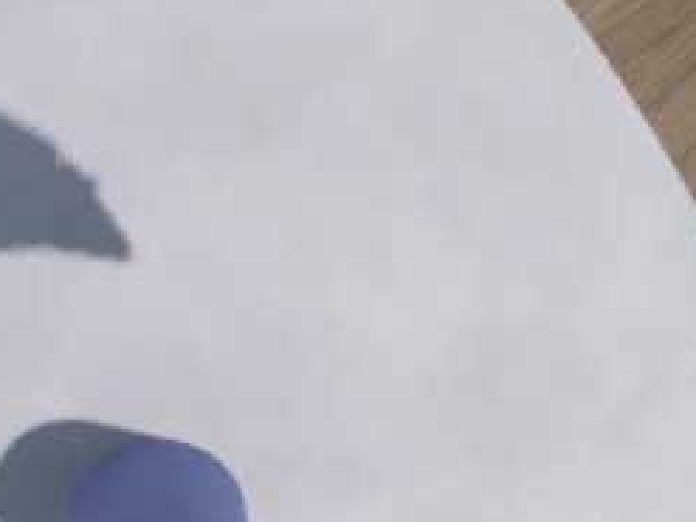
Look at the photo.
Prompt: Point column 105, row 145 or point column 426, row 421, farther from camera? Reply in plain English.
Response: Comparing point column 426, row 421 and point column 105, row 145, the more distant object is point column 426, row 421.

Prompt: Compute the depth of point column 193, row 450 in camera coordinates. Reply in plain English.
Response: Point column 193, row 450 sits 24.6 centimeters from the camera.

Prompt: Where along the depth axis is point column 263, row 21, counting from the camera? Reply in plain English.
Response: From the lens, point column 263, row 21 is about 22.9 centimeters away.

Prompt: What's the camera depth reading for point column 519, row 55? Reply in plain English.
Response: The camera sees point column 519, row 55 at a depth of 24.9 centimeters.

